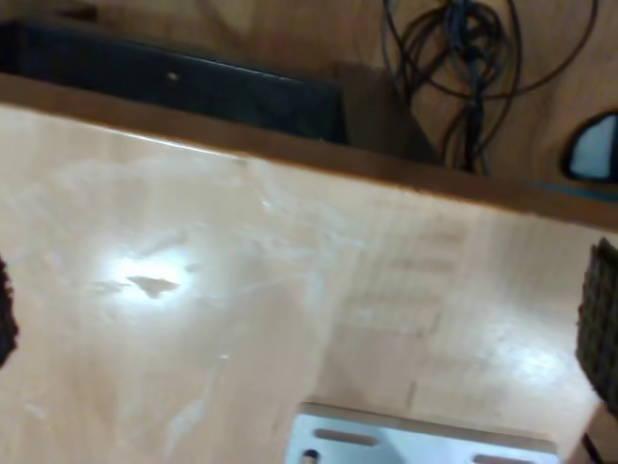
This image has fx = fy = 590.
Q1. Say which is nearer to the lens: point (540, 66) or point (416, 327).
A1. point (416, 327)

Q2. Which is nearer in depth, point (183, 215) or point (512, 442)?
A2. point (183, 215)

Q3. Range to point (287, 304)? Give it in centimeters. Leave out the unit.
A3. 25.9

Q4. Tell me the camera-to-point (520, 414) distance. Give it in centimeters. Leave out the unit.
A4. 28.0

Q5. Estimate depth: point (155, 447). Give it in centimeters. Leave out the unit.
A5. 29.0

